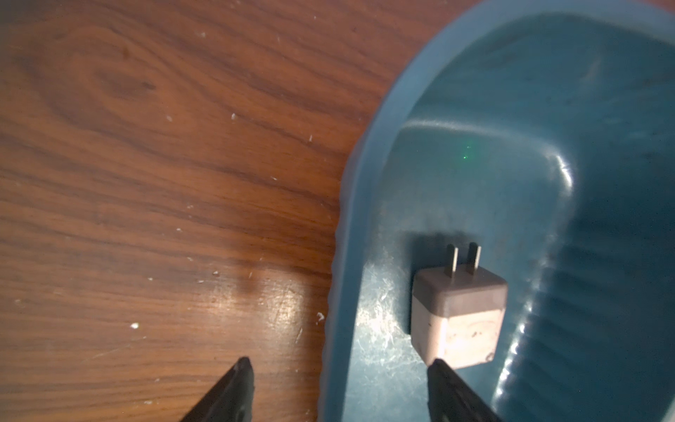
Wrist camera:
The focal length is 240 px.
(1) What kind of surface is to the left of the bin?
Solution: A brown wood-grain surface
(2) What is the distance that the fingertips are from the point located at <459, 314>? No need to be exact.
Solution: 6 cm
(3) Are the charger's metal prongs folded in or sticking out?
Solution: The metal prongs are sticking out.
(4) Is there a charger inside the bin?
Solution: Yes, there is.
